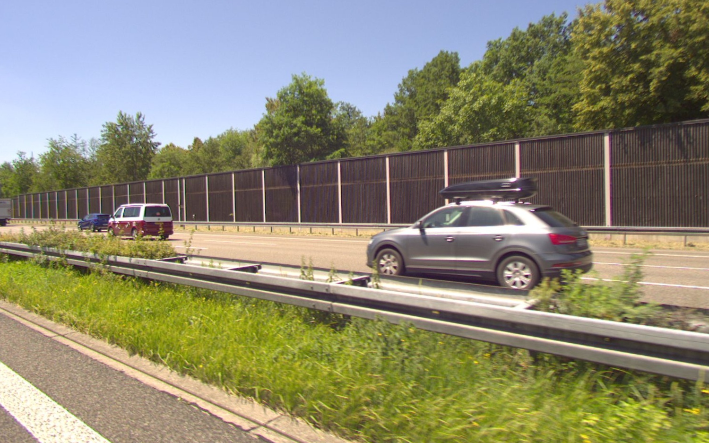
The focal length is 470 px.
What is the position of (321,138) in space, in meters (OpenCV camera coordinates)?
(-2.64, -6.35, 37.02)

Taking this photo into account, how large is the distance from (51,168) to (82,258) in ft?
242

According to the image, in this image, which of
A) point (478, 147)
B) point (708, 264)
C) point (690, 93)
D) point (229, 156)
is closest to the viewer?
point (708, 264)

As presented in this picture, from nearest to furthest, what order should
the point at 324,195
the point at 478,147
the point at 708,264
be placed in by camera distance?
1. the point at 708,264
2. the point at 478,147
3. the point at 324,195

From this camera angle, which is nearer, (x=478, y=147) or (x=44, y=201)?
(x=478, y=147)

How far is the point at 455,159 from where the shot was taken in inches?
1030

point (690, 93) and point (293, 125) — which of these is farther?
point (293, 125)

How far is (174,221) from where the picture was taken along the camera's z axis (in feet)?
74.1

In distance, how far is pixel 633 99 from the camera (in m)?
20.3

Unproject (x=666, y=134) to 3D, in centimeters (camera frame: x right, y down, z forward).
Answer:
(1292, -350, 2005)

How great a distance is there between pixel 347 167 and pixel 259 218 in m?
9.91

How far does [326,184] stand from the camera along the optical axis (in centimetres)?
3233

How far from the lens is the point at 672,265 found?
653 cm

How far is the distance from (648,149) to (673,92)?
2.59 meters

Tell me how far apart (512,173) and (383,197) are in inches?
320

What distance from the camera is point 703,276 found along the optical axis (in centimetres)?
639

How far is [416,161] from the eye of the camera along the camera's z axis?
90.9 ft

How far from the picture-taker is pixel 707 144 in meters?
19.2

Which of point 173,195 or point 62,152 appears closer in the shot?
point 173,195

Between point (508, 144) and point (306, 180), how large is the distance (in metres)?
14.7

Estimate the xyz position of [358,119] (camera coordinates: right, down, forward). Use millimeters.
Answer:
(550, -16406, 77484)

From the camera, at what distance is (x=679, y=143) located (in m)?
19.8

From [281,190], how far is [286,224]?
2555 mm
